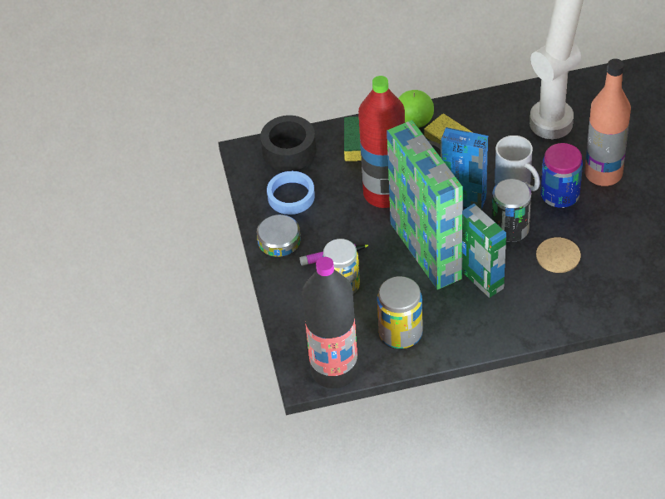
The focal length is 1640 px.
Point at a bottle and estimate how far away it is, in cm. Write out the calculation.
Location: (330, 326)
Edges: (306, 325), (354, 320)
Span in the image = √((354 − 306)² + (325 − 320)²) = 48 px
Physical span ≈ 8.5 cm
Depth = focal length × physical span / span in the image = 1640 × 8.5 / 48 = 290.4 cm
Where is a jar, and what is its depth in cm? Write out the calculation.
Location: (400, 312)
Edges: (399, 276), (400, 347)
Span in the image = √((400 − 399)² + (347 − 276)²) = 71 px
Physical span ≈ 13.8 cm
Depth = focal length × physical span / span in the image = 1640 × 13.8 / 71 = 318.8 cm
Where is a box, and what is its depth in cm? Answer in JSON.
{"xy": [483, 250], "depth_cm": 302.9}
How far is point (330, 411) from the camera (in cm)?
374.6
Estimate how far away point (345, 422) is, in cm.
372.4
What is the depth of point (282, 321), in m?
3.105
